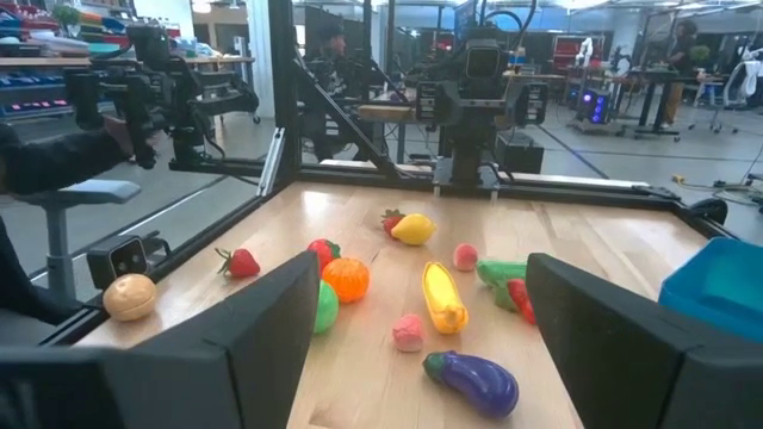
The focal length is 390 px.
<question>How far should the end effector advance along its axis to be level with the yellow lemon @ column 414, row 228? I need it in inches. Number only.</question>
<answer>15.5</answer>
<question>Are the gripper fingertips closer than 14 inches to the eggplant? True or false?</question>
<answer>True</answer>
<question>The strawberry @ column 242, row 267: how far in front of the fingers, along the direction the hand points? I need it in inches. Number only.</question>
<answer>11.9</answer>
<question>sideways offset the strawberry @ column 242, row 267 vs gripper
I need it in inches. Number only. Count right as positive.</question>
<answer>-6.8</answer>
